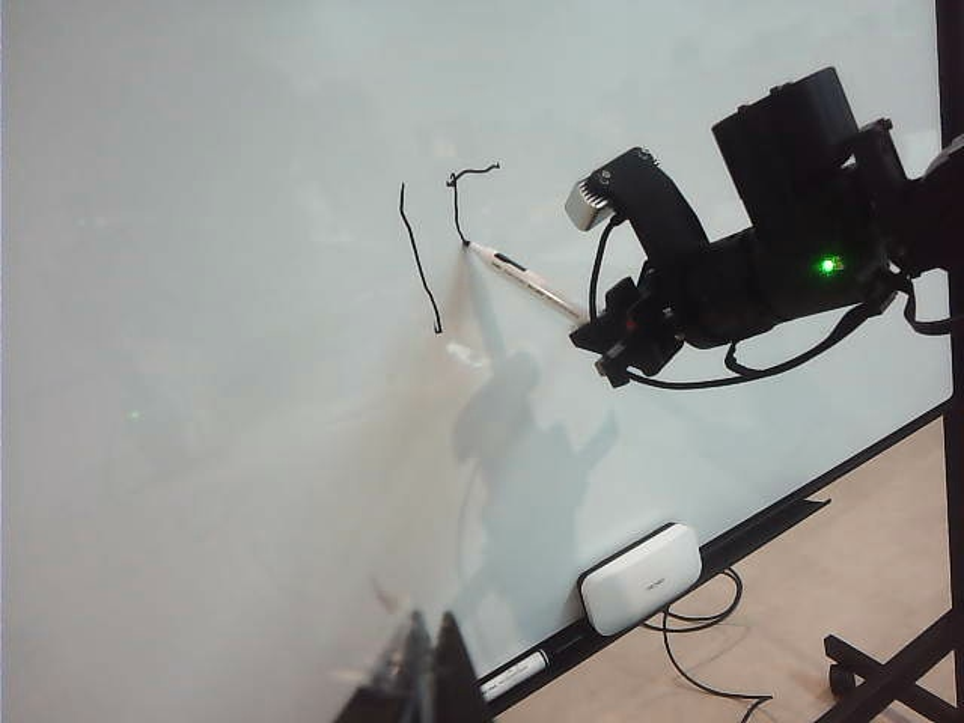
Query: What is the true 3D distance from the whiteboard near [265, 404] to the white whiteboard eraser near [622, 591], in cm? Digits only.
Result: 36.6
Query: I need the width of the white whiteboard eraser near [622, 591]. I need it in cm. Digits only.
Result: 6.3
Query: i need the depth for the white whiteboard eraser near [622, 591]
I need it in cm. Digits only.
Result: 63.5
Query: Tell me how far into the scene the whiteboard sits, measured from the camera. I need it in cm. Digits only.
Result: 49.0
